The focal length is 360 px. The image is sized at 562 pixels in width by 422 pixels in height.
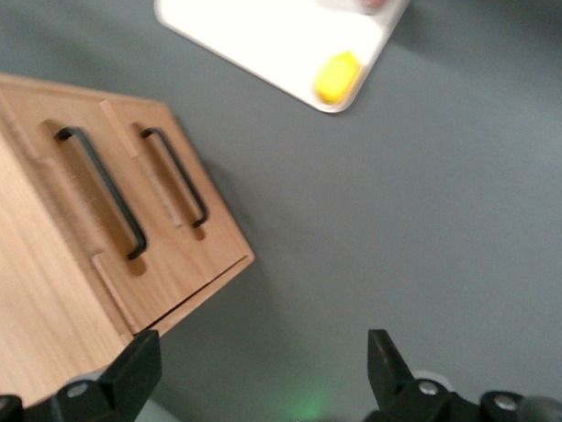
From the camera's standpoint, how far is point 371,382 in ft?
0.432

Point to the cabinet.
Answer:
(29, 334)

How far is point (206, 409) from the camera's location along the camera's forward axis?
784 millimetres

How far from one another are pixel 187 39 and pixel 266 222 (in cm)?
35.7

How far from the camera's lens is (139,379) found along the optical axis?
123mm

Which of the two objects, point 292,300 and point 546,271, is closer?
point 546,271

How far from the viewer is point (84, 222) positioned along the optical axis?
1.235 ft

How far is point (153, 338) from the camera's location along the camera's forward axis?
138 millimetres

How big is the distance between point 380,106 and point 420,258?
256mm

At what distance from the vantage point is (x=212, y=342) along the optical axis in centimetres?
74.3

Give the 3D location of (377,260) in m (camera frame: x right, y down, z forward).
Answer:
(0.166, 0.085, 0.605)

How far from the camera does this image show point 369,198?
23.18 inches

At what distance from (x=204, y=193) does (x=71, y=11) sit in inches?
17.77

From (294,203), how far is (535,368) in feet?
1.562

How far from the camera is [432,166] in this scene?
551mm

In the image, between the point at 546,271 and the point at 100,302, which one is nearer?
the point at 100,302

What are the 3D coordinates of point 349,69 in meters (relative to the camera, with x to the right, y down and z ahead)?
(0.102, -0.210, 0.526)
